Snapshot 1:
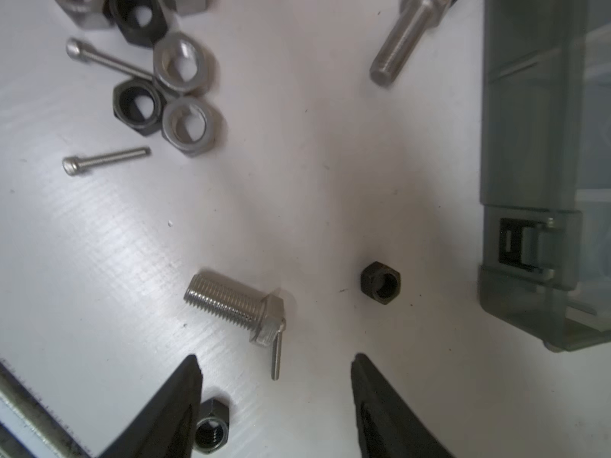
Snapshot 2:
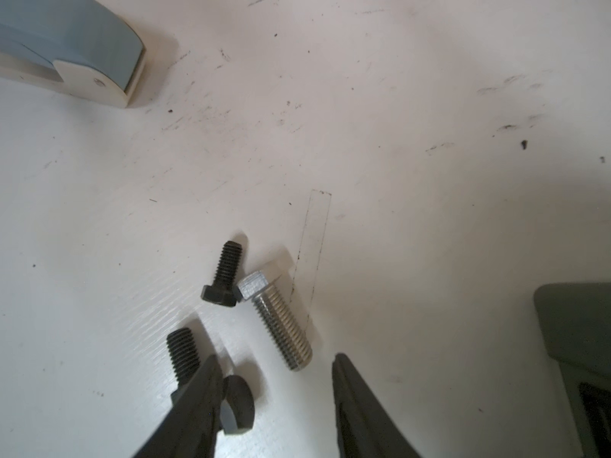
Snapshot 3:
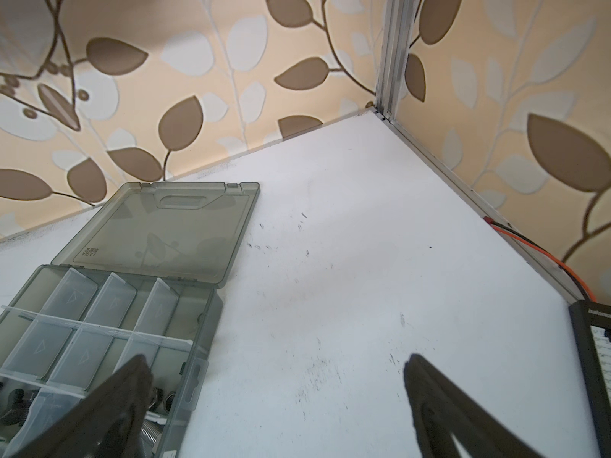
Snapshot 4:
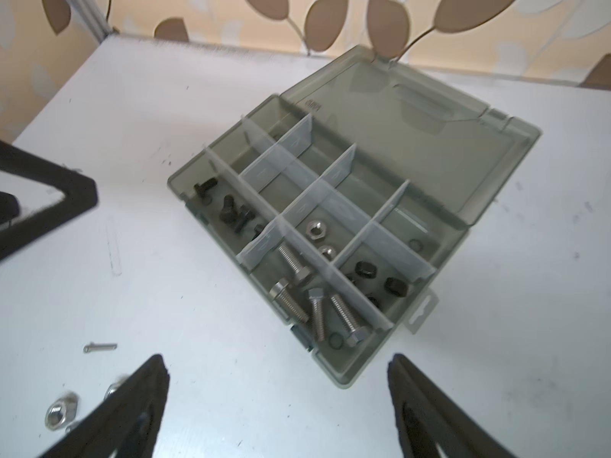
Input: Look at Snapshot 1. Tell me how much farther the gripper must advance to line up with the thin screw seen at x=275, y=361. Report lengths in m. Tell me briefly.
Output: Approximately 0.040 meters.
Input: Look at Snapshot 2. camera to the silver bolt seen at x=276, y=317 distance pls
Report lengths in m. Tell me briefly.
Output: Close to 0.128 meters.
